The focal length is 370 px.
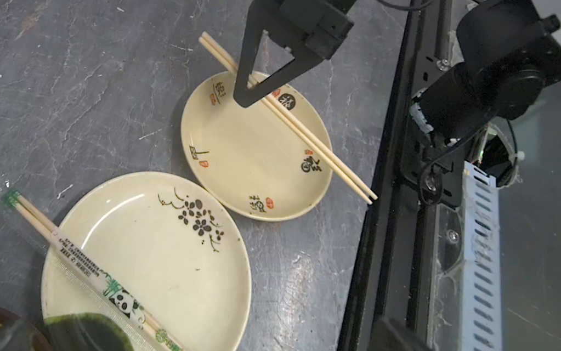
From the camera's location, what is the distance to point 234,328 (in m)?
0.28

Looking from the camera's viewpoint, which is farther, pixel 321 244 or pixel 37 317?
pixel 321 244

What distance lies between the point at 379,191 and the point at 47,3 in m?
0.39

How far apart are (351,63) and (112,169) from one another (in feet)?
1.04

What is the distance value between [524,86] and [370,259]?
0.619 feet

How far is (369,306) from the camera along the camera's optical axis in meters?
0.35

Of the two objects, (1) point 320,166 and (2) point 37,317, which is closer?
(2) point 37,317

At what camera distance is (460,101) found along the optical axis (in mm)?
417

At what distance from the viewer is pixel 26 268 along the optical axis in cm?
24.2

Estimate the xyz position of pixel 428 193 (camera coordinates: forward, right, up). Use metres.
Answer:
(0.421, 0.142, -0.014)

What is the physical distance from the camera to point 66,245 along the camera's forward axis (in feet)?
0.78

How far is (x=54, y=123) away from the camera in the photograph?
28.6cm

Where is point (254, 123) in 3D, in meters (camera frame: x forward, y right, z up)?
(0.372, -0.029, 0.050)

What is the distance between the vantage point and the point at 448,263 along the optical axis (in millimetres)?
404

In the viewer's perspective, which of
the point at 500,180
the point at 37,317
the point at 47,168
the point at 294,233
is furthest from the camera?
the point at 500,180

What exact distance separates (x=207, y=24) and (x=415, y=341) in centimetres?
38.5

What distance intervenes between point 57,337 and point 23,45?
24.7cm

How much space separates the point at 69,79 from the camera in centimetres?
30.7

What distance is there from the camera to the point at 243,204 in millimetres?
326

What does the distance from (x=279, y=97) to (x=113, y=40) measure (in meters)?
0.18

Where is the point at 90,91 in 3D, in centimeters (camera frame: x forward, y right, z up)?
(31.2, -17.9, 7.3)

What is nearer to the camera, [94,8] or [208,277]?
[208,277]

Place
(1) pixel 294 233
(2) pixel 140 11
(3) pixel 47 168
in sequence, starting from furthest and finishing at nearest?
1. (2) pixel 140 11
2. (1) pixel 294 233
3. (3) pixel 47 168
